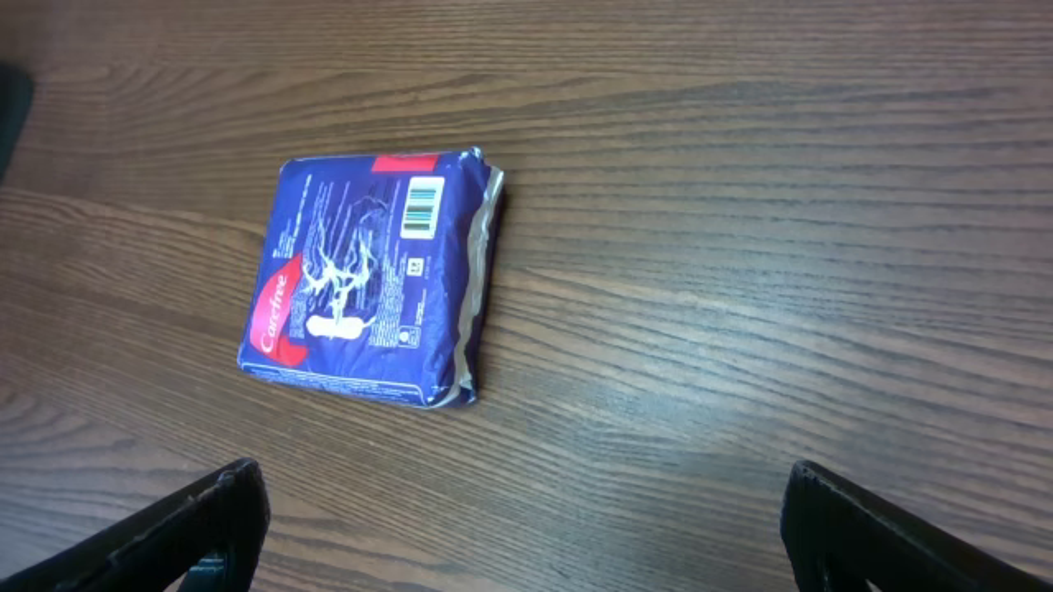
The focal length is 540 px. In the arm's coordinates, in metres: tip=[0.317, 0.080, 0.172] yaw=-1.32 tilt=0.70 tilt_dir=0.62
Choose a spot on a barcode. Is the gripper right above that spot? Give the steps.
Barcode: pixel (425, 186)
Where the gripper would land: (631, 439)
Offset right in the image ≈ -0.090 m
Offset up in the image ≈ 0.122 m
Image right, in the arm's axes = (cos(yaw), sin(yaw)) = (cos(-1.32), sin(-1.32)) = (0.248, -0.969)
Image up, in the arm's axes = (-sin(yaw), cos(yaw)) = (0.969, 0.248)
Move = offset right × image right + offset up × image up = -0.090 × (0.248, -0.969) + 0.122 × (0.969, 0.248) = (0.096, 0.117) m
New position = tip + move = (0.317, 0.080) + (0.096, 0.117) = (0.413, 0.197) m
Length of the move = √(0.096² + 0.117²) = 0.151 m
Lined up (within 0.02 m)? 0.151 ≥ 0.02, so no
